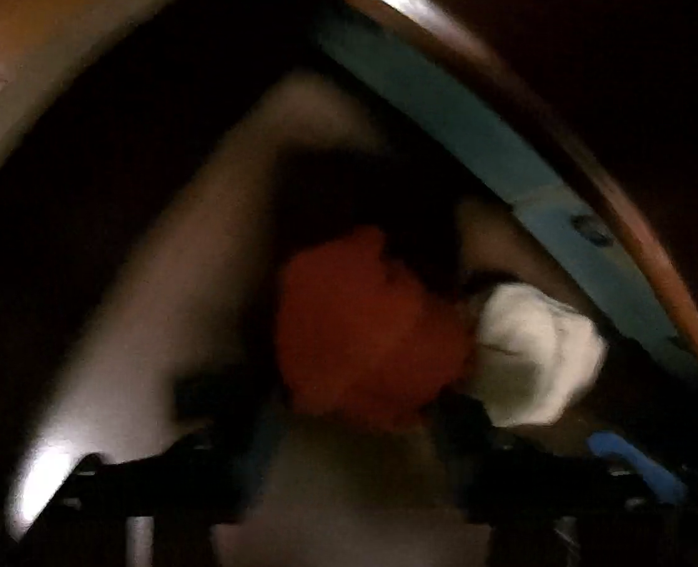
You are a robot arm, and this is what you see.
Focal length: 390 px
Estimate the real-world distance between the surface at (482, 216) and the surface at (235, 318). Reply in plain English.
In the real scene, the surface at (482, 216) and the surface at (235, 318) are separated by 0.112 m, point to point.
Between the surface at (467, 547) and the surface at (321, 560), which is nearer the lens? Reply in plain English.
The nearer to the camera, of the surface at (321, 560) and the surface at (467, 547), is the surface at (321, 560).
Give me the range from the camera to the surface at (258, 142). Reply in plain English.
As far as I can tell, the surface at (258, 142) is 0.125 m from the camera.
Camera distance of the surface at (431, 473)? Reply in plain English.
As far as I can tell, the surface at (431, 473) is 0.137 m from the camera.
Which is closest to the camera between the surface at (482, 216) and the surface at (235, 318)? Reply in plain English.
When the surface at (482, 216) and the surface at (235, 318) are compared by distance to the camera, the closer is the surface at (235, 318).
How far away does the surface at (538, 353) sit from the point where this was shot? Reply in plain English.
The surface at (538, 353) sits 0.136 m from the camera.
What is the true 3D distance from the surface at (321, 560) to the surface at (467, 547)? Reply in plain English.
The segment joining the surface at (321, 560) and the surface at (467, 547) has a length of 0.072 m.
